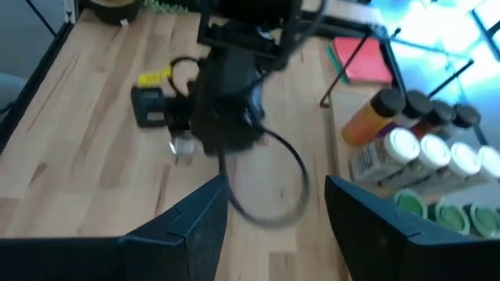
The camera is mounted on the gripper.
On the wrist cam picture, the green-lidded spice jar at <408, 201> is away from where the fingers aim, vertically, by 115 mm down.
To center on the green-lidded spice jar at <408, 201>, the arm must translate right.
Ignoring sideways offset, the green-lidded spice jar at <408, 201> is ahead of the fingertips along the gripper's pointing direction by 159 mm.
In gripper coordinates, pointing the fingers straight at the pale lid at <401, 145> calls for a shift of 185 mm right and 67 mm down.
